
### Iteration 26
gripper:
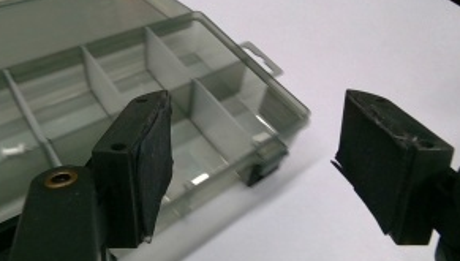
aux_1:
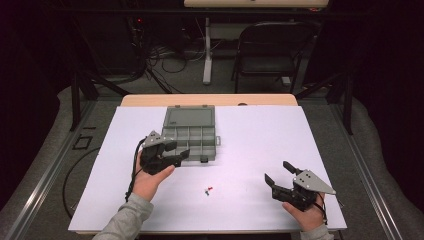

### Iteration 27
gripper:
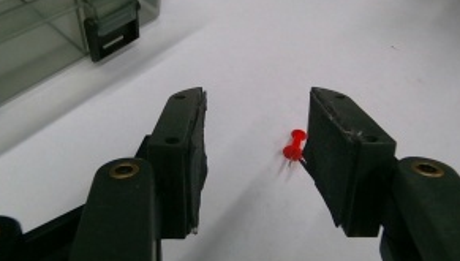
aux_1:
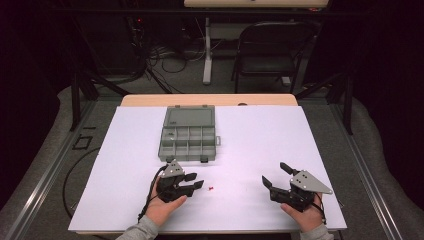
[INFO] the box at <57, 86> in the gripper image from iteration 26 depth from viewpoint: 246 millimetres.
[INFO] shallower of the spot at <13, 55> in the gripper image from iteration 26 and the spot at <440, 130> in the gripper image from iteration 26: The spot at <13, 55> in the gripper image from iteration 26.
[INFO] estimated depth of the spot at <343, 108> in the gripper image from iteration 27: 89 millimetres.
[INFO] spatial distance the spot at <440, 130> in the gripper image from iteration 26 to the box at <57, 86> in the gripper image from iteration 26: 316 millimetres.
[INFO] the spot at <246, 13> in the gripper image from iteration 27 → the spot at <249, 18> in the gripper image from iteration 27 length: 4 millimetres.
